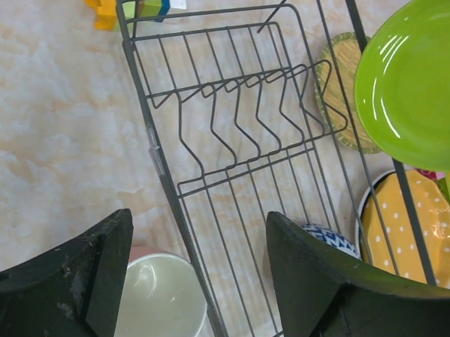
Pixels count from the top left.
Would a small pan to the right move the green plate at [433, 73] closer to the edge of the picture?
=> No.
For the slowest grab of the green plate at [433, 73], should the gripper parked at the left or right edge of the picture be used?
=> Left.
